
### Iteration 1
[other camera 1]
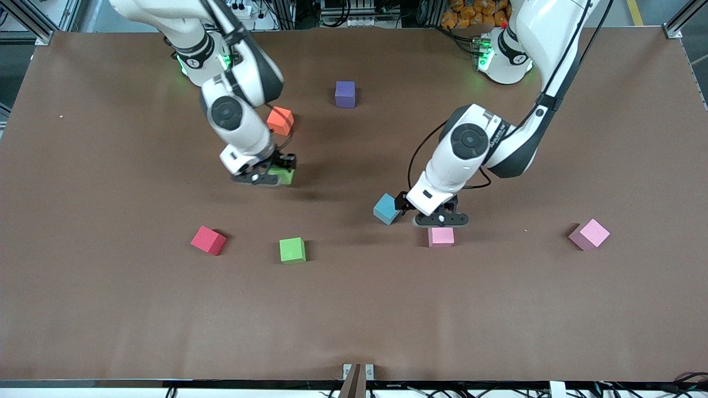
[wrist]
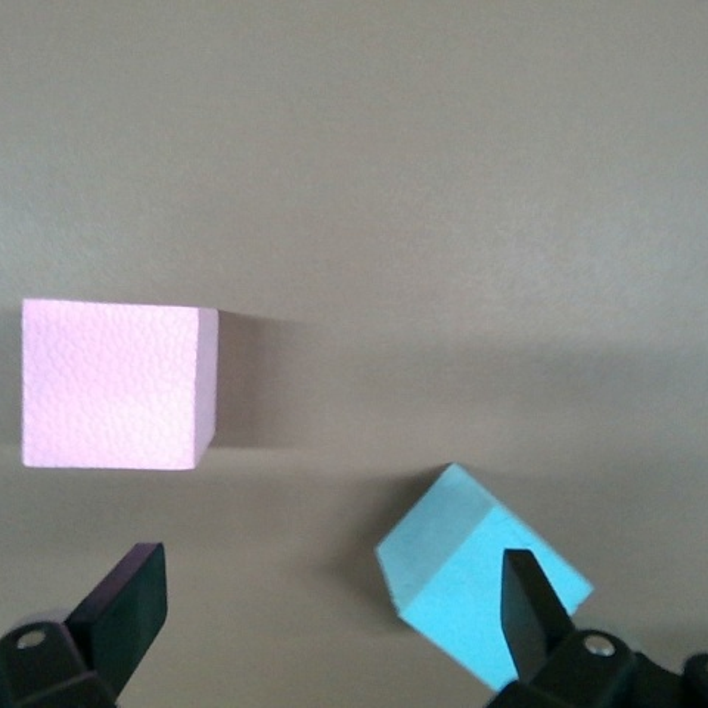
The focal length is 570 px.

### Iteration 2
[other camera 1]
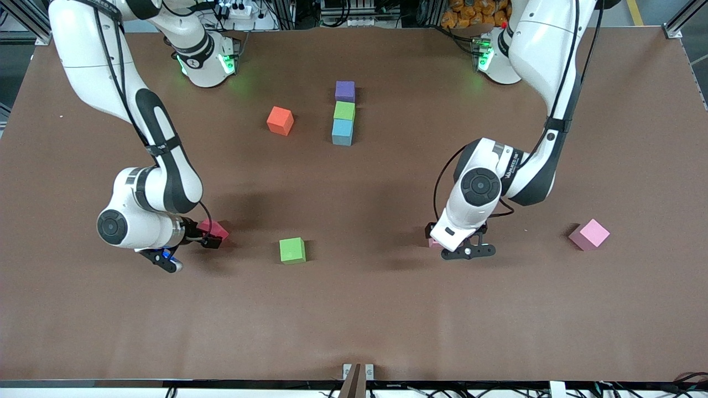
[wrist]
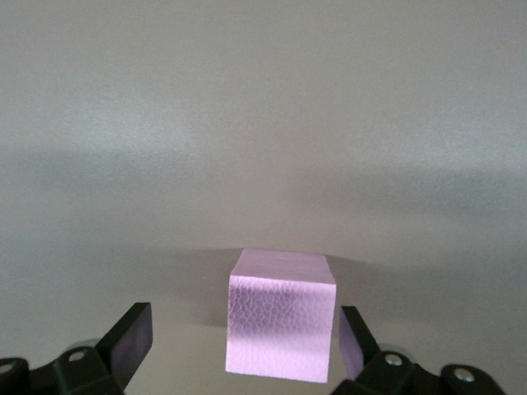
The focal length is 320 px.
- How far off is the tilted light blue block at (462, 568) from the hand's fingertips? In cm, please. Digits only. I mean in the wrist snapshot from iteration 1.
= 8.1

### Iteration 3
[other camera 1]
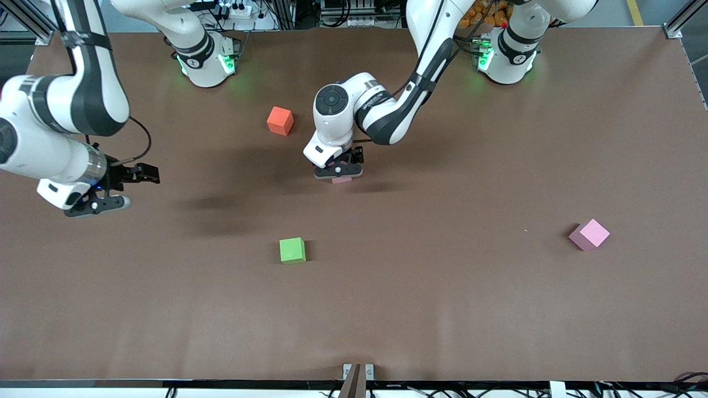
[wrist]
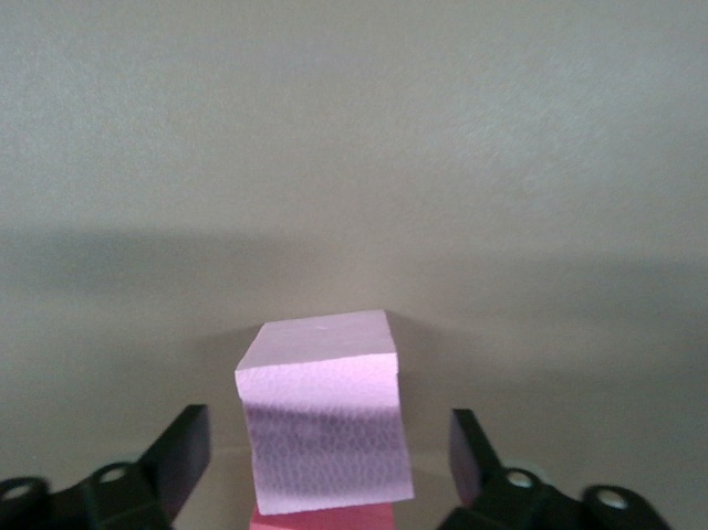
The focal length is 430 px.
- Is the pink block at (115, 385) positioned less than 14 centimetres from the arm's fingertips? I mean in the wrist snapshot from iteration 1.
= yes
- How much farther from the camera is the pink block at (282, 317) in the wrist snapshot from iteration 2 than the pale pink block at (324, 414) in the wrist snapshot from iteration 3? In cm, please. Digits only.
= 3.9
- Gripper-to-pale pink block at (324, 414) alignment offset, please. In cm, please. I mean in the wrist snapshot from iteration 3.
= left by 0.0; up by 1.7
